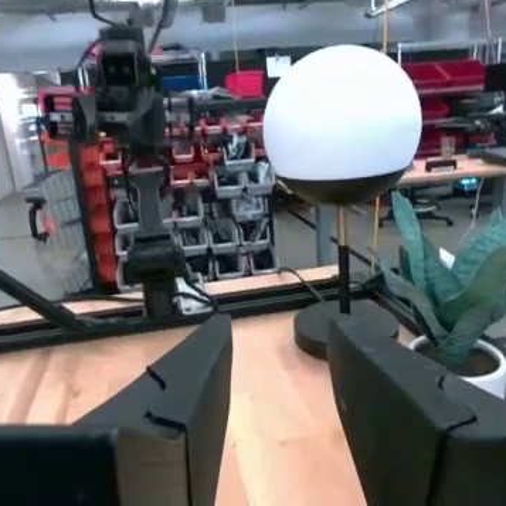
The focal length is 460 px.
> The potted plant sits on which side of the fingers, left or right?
Right.
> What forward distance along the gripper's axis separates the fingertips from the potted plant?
279 mm.
